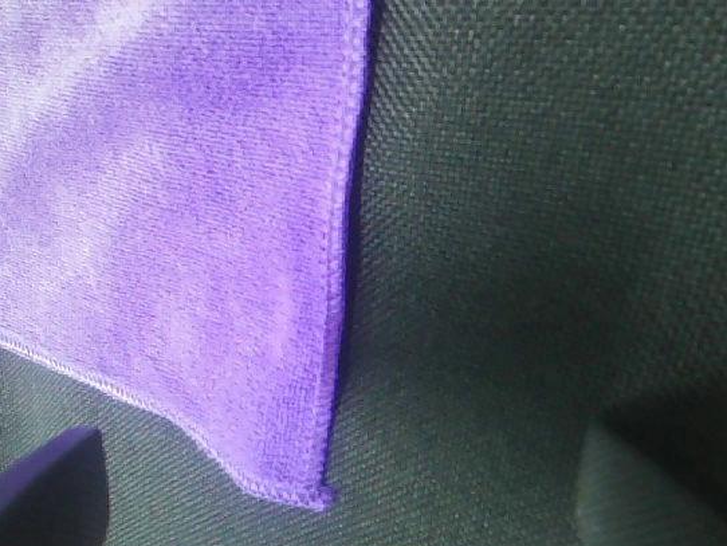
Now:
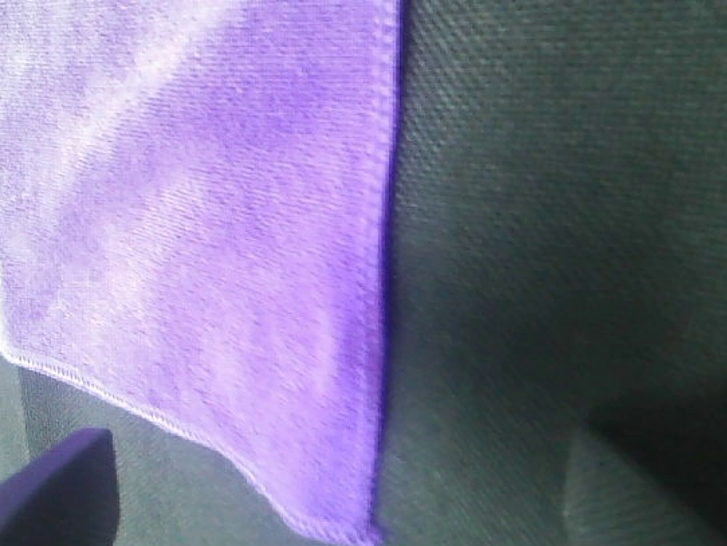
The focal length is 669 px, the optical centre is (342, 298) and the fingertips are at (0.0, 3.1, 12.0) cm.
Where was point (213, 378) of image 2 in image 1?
[166, 345]
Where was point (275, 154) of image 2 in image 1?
[239, 118]
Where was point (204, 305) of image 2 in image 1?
[160, 270]
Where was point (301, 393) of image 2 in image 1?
[257, 358]
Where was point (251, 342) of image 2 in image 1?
[207, 308]
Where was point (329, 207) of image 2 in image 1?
[293, 171]
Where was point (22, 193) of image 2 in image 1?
out of view
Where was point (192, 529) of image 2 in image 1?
[139, 498]
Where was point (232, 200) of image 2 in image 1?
[193, 164]
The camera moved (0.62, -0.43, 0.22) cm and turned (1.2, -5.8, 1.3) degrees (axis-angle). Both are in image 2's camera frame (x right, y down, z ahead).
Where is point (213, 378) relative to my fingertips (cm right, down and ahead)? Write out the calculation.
In image 1: (166, 345)
Lens distortion: small
Without the rotation = (166, 345) rotated by (-1.2, 5.8, -1.3) degrees = (238, 361)
Shift in x = 238 - 213 = 25 px
Pixels from centre = 238 - 342 = -104 px
Depth = (focal length × move right - pixels from centre × move ahead) / shift = (669 × 0.62 - (-104) × 0.22) / 25 = (414.78 - (-22.88)) / 25 = 437.66 / 25 = 17.5 cm
Right of the camera = (x - centre x) × depth / focal length = (213 - 342) × 17.5 / 669 = -3.4 cm
Down from the camera = (y - centre y) × depth / focal length = (378 - 298) × 17.5 / 669 = 2.1 cm
From the fingertips = (right, down, depth) - fingertips = (-3.4, 2.1, 17.5) - (0.0, 3.1, 12.0) = (-3.4, -1.0, 5.5) cm
Between the fingers? no
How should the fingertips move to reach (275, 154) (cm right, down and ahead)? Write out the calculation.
In image 1: (239, 118)
Lens distortion: small
Without the rotation = (239, 118) rotated by (-1.2, 5.8, -1.3) degrees = (304, 136)
Shift in x = 304 - 275 = 29 px
Pixels from centre = 304 - 342 = -38 px
Depth = (focal length × move right - pixels from centre × move ahead) / shift = (669 × 0.62 - (-38) × 0.22) / 29 = (414.78 - (-8.36)) / 29 = 423.14 / 29 = 14.6 cm
Right of the camera = (x - centre x) × depth / focal length = (275 - 342) × 14.6 / 669 = -1.5 cm
Down from the camera = (y - centre y) × depth / focal length = (154 - 298) × 14.6 / 669 = -3.1 cm
From the fingertips = (right, down, depth) - fingertips = (-1.5, -3.1, 14.6) - (0.0, 3.1, 12.0) = (-1.5, -6.2, 2.6) cm
Between the fingers? no
